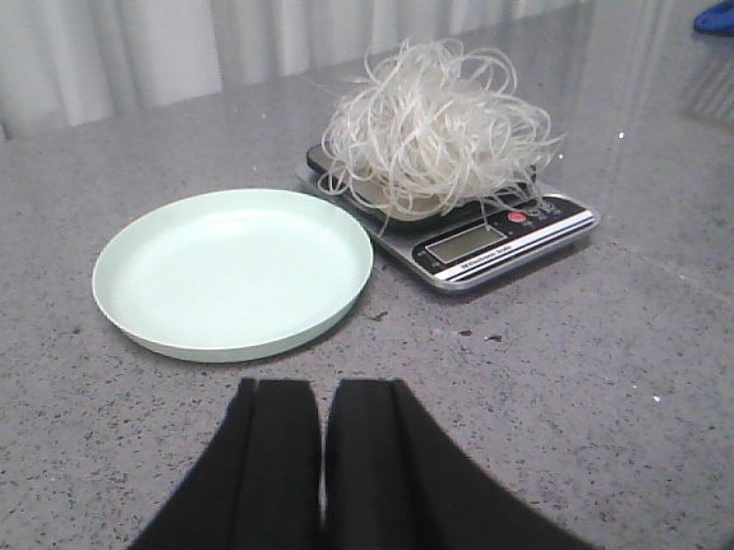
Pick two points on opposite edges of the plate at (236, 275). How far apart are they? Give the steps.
True size ≈ 17.8 cm
Edge pixels: (94, 291), (372, 260)
Apparent size = √((372 - 94)² + (291 - 260)²) = 280 px
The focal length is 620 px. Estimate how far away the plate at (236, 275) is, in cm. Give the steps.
Depth = focal length · true size / apparent size = 620 · 17.8 / 280 = 39.4 cm
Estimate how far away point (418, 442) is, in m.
0.09
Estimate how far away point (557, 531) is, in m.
0.07
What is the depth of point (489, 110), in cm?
41.4
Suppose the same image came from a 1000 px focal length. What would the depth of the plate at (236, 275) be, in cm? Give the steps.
Depth = focal length · true size / apparent size = 1000 · 17.8 / 280 = 63.6 cm
